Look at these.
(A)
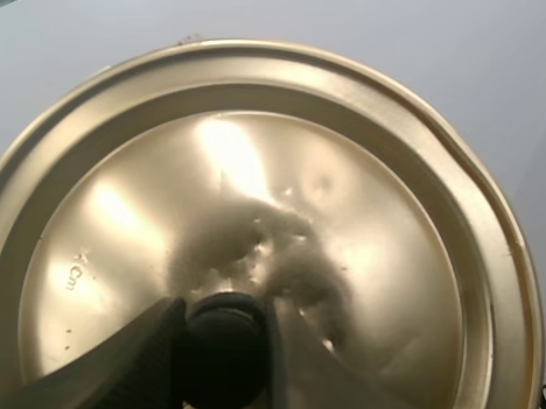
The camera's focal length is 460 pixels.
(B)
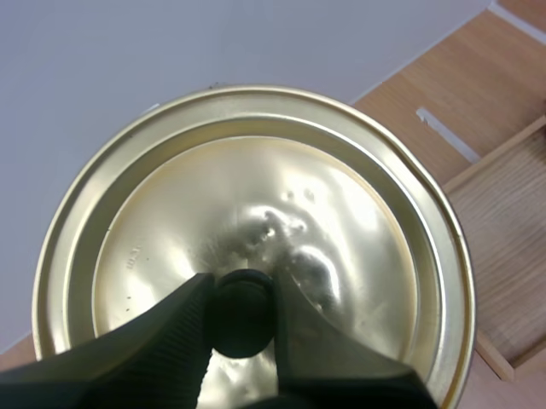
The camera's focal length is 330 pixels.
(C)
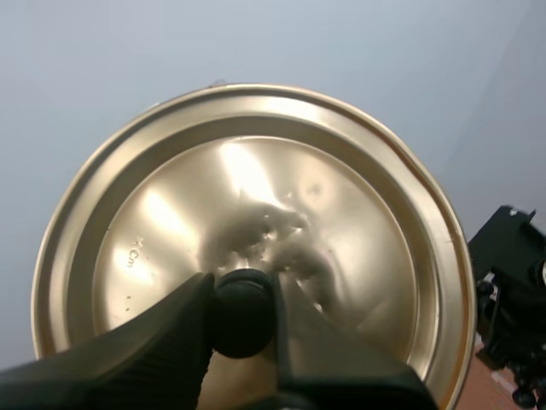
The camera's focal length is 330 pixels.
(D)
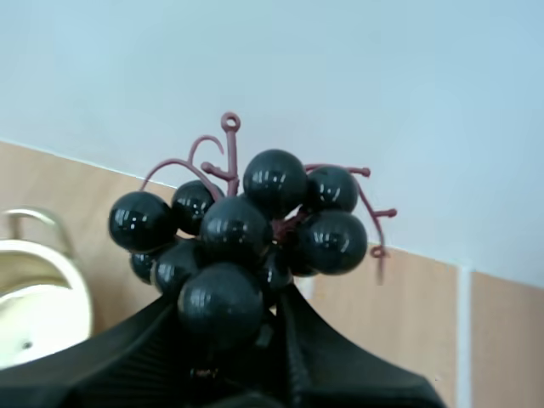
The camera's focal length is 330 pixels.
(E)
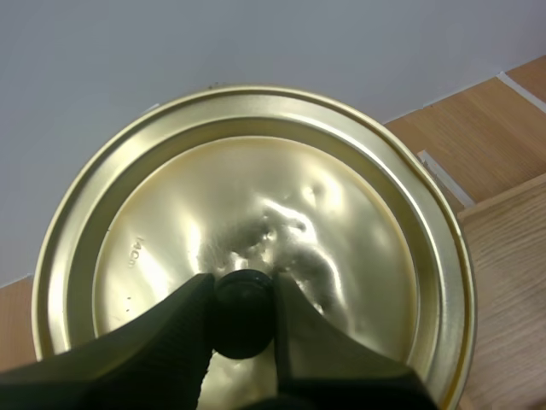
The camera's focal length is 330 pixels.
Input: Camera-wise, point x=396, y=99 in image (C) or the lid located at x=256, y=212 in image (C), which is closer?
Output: The lid located at x=256, y=212 in image (C).
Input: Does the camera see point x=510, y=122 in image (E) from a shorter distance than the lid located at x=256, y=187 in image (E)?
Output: No.
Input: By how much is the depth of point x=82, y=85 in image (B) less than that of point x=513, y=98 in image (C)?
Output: 30.8 cm.
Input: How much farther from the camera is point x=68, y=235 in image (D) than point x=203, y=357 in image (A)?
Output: 23.8 cm.
